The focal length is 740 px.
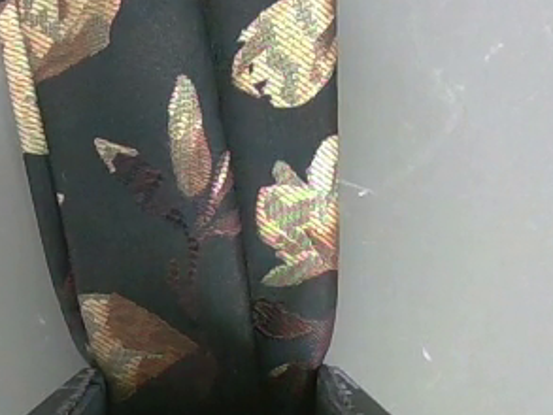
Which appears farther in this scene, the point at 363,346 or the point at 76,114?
the point at 363,346

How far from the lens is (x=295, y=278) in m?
0.131

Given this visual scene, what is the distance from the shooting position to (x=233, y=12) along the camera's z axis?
123mm

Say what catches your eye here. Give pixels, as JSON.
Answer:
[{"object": "floral tie", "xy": [195, 199]}]

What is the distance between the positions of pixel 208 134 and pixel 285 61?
0.058 feet

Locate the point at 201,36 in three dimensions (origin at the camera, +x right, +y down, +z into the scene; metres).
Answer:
(-0.013, -0.028, 0.123)

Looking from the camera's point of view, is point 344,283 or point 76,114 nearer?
point 76,114

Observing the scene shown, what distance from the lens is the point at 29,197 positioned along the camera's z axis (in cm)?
13.8

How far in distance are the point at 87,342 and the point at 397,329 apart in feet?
0.200

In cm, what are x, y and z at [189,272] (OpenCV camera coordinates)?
(-1.5, 1.1, 12.6)

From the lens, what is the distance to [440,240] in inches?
5.75

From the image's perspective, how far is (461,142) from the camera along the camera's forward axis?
14.4 centimetres

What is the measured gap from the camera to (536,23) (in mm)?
142

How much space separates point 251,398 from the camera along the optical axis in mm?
133

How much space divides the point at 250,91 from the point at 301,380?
0.173ft

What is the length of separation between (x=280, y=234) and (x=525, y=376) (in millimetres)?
62

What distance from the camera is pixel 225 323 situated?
0.129m
